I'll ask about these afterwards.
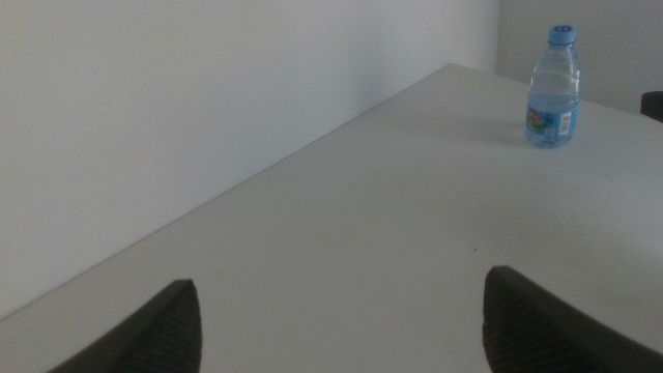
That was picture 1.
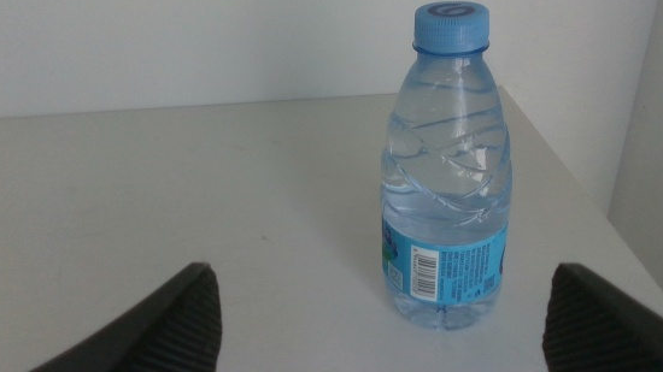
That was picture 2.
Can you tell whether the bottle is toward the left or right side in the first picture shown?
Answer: right
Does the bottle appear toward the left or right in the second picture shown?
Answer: right
